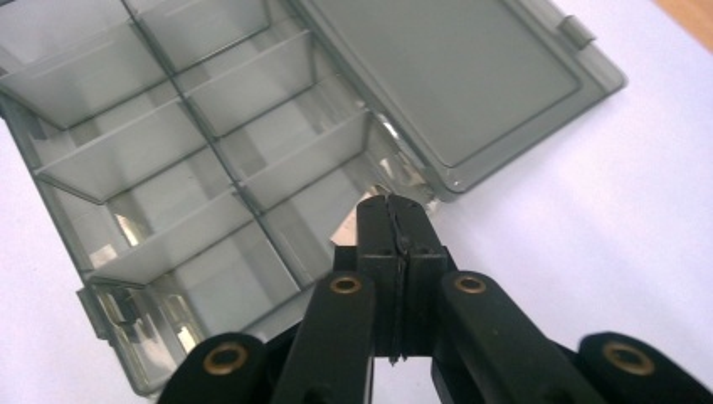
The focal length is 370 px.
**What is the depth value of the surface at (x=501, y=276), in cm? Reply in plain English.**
From the lens, the surface at (x=501, y=276) is about 17.9 centimeters away.

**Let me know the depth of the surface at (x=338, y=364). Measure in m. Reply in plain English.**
From where the picture was taken, the surface at (x=338, y=364) is about 0.050 meters away.

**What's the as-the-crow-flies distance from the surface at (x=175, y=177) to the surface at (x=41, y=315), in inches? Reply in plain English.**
In the real scene, the surface at (x=175, y=177) and the surface at (x=41, y=315) are separated by 3.3 inches, point to point.

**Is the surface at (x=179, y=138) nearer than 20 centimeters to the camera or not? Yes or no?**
Yes

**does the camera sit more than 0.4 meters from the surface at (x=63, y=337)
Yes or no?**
No

